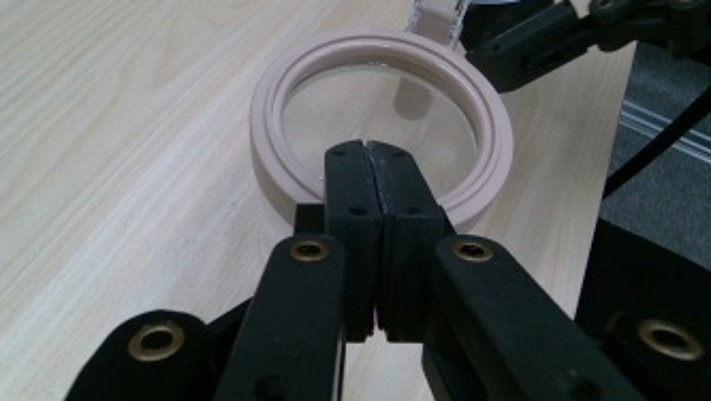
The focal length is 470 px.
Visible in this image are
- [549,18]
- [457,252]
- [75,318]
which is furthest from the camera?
[75,318]

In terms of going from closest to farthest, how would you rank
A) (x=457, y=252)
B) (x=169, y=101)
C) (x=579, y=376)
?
(x=579, y=376)
(x=457, y=252)
(x=169, y=101)

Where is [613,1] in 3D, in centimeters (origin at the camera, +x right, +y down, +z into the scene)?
(8.6, -6.6, 15.5)

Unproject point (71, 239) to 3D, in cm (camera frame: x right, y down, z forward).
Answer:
(-12.8, 1.8, 20.2)

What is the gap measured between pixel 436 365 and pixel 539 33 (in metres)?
0.135

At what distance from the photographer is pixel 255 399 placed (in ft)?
0.160

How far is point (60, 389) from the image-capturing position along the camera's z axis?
0.572 feet

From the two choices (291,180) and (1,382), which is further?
(1,382)

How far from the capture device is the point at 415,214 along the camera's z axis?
0.085m

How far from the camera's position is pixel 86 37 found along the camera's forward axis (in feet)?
0.862

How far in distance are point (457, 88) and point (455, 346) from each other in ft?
0.332

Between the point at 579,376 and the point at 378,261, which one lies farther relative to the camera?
the point at 378,261

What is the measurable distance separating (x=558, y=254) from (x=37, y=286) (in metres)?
0.238

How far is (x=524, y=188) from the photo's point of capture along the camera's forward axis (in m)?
0.250

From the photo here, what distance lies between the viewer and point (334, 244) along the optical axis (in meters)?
0.077

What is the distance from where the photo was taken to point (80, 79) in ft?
0.810

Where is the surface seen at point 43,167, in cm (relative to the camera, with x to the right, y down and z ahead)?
(-15.3, -1.6, 21.8)

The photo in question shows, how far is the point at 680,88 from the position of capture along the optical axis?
1283 millimetres

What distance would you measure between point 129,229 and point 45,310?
0.151 ft

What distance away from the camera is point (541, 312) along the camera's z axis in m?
0.062

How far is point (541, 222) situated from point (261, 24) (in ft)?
0.663

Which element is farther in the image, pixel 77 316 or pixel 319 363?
pixel 77 316

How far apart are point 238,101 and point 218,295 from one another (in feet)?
0.363
